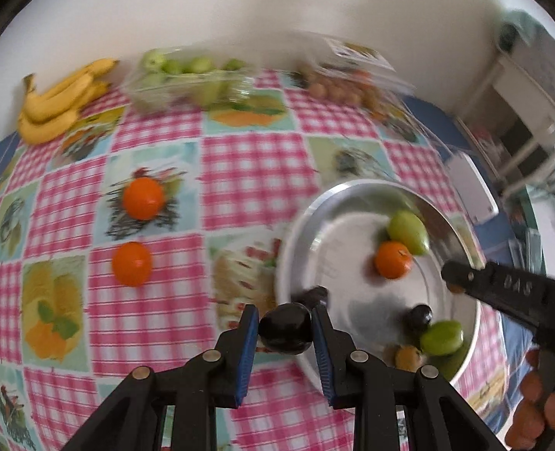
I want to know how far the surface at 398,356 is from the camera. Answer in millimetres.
168 mm.
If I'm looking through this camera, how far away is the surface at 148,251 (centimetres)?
Maybe 17.3 cm.
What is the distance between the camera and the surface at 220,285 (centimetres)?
Looks like 18.8 cm.
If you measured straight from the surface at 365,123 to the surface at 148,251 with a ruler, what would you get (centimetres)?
It's about 33.0 cm.
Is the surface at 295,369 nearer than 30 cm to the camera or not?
Yes.
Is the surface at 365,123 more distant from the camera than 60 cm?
No.
